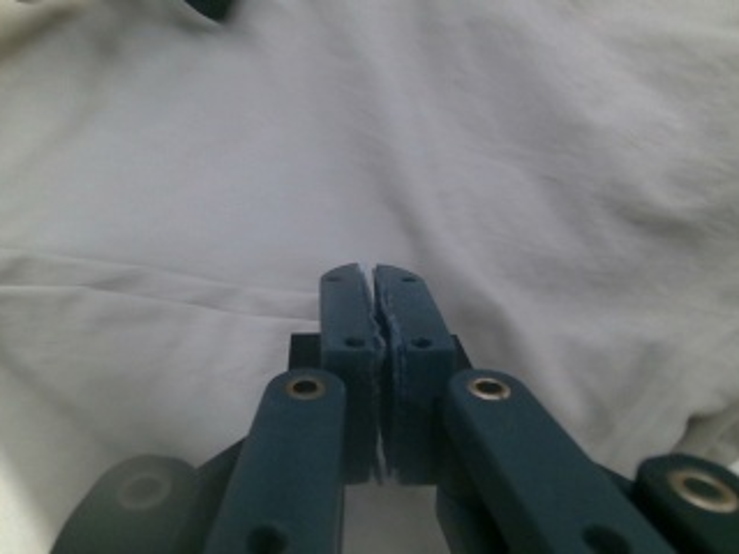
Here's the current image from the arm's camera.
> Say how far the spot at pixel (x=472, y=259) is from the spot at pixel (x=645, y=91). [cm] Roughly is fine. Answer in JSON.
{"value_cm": 9}
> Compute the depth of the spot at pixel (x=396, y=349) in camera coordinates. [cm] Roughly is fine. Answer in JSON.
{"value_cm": 8}
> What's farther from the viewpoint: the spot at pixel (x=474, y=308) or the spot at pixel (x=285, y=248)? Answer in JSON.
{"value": "spot at pixel (x=285, y=248)"}
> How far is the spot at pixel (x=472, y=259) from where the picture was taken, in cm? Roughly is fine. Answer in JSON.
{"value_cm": 14}
